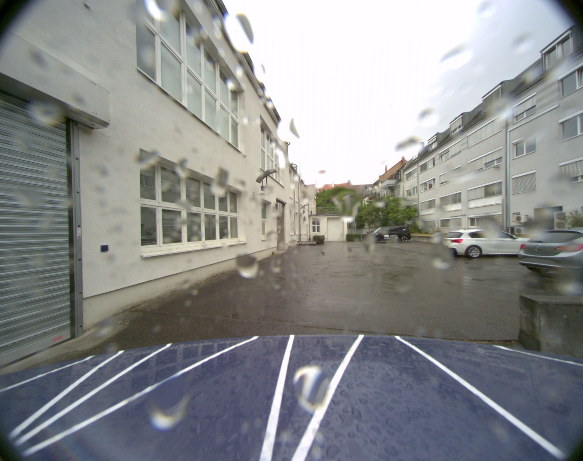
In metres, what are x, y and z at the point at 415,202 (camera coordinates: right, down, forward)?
(21.35, -5.32, 35.45)

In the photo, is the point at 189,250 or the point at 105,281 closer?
the point at 105,281

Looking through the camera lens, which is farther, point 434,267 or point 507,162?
point 507,162

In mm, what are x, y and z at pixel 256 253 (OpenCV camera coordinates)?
(-1731, 978, 9665)

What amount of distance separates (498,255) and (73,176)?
15.1 metres

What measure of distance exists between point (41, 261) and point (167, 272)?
6.90 ft

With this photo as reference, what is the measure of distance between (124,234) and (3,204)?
1.43 m

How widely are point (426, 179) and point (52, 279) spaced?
38882 millimetres

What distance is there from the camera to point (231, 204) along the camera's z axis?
872 cm

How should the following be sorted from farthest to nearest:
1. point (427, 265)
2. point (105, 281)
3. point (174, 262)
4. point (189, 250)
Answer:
point (427, 265)
point (189, 250)
point (174, 262)
point (105, 281)

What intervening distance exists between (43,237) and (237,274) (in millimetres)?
5204

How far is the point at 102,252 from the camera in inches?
134

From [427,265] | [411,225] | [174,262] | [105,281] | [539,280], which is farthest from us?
[411,225]

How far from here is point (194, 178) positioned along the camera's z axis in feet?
18.9

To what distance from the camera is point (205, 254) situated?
232 inches

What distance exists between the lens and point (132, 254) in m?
3.90

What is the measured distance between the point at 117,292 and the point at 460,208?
3197 centimetres

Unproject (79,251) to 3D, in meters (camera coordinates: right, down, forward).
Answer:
(-3.23, 0.28, 3.11)

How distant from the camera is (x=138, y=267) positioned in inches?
157

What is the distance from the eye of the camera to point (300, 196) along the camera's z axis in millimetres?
25798

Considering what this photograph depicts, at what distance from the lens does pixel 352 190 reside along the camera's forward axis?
74.2 m

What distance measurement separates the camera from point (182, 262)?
5.11m

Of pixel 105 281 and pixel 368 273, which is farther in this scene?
pixel 368 273
